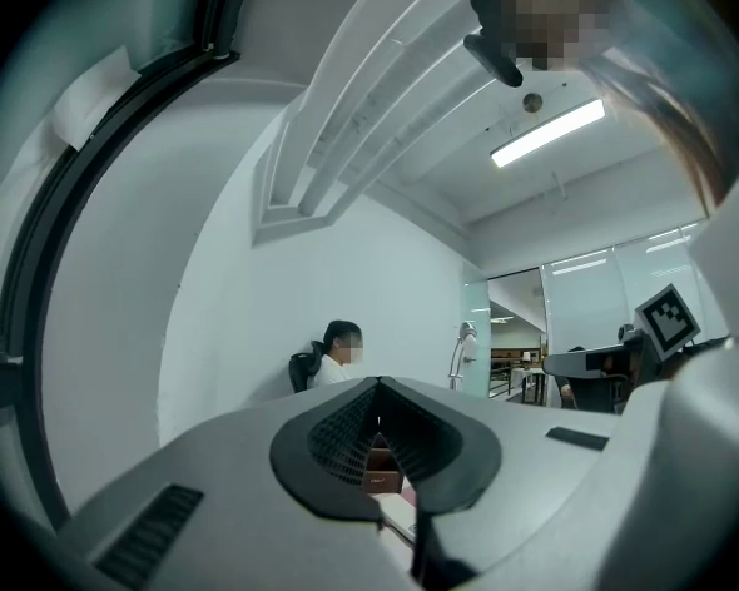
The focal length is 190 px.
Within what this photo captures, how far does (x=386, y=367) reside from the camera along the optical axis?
1616 millimetres

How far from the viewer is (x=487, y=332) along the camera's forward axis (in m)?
2.777

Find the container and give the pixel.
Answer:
[382, 466]

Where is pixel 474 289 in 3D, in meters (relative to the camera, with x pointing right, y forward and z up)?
(1.642, 2.734, 0.079)

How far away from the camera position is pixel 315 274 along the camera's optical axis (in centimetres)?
139.9

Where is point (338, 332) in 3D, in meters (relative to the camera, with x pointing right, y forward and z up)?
(-0.191, 1.163, -0.231)

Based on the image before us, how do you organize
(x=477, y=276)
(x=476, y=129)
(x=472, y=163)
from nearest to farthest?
(x=476, y=129)
(x=472, y=163)
(x=477, y=276)

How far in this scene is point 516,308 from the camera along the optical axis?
3.732 metres

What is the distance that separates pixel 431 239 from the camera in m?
2.339

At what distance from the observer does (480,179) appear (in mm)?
2338

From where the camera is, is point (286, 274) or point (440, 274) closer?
point (286, 274)

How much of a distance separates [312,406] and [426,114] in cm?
102.4

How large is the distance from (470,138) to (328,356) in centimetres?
262.4

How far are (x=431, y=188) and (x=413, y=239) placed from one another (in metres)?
1.340

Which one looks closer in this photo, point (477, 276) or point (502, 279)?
point (477, 276)

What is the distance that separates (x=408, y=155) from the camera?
2063 mm

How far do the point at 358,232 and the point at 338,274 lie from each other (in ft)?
1.583

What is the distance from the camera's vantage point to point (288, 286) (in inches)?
50.40
